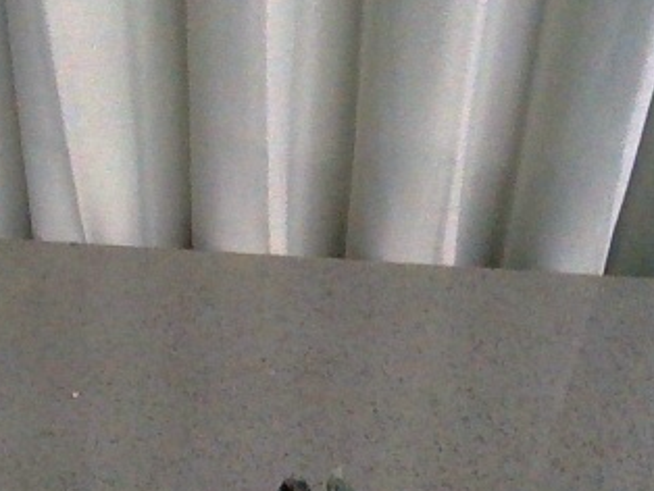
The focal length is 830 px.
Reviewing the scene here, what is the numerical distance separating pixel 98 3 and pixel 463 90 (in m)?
0.272

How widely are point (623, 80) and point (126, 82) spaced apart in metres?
0.363

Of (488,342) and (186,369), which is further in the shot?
(488,342)

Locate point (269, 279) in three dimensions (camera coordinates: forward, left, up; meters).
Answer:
(0.676, 0.047, -0.029)

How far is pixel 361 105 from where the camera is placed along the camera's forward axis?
0.664 m

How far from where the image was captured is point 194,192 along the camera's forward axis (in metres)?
0.696

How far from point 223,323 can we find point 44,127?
208mm

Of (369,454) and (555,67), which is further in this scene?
(555,67)

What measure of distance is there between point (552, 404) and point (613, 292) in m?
0.187

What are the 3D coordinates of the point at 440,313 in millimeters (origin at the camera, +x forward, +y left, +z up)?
(643, -85, -52)

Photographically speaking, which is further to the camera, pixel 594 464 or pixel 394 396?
pixel 394 396

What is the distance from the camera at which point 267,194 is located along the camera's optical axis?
0.679 metres

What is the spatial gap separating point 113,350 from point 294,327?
0.133 meters

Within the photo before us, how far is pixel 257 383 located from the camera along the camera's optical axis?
1.758 feet

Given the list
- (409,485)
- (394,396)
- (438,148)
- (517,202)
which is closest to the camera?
(409,485)

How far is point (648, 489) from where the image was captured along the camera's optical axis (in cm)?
46.8

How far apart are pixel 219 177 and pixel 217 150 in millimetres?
24

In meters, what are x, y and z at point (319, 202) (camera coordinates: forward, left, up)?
(0.713, 0.007, 0.035)

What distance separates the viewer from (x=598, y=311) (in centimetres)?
65.8

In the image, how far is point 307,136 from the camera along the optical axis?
2.237 feet

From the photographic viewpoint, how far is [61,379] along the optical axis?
1.727 ft

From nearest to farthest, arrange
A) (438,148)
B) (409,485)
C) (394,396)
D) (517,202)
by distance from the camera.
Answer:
1. (409,485)
2. (394,396)
3. (438,148)
4. (517,202)

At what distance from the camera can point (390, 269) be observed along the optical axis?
0.709 meters
